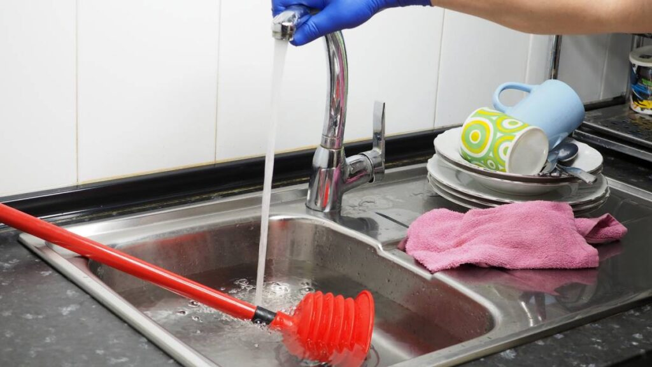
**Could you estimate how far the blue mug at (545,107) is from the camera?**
The blue mug at (545,107) sits about 65.3in away.

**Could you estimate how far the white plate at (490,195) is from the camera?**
The white plate at (490,195) sits about 62.6in away.

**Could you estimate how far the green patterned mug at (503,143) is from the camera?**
The green patterned mug at (503,143) sits about 61.7in away.

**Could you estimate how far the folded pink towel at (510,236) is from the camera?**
The folded pink towel at (510,236) sits about 58.2in away.

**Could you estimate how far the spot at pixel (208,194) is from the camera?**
The spot at pixel (208,194) sits about 63.4in away.

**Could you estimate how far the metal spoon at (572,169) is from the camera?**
The metal spoon at (572,169) sits about 63.2in away.

